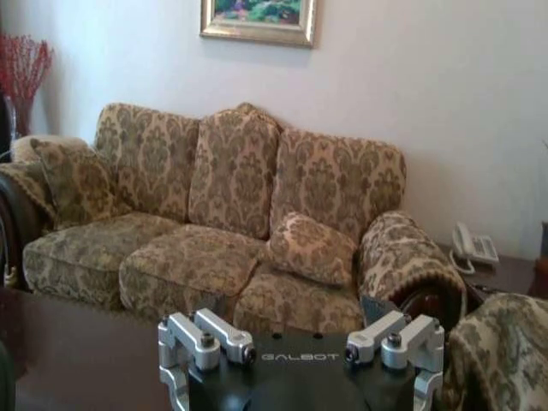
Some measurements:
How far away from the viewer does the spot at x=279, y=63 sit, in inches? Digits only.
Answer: 74.7
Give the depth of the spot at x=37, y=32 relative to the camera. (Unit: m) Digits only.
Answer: 2.243
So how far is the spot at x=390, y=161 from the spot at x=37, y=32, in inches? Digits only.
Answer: 110.6
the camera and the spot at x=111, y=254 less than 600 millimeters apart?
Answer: no
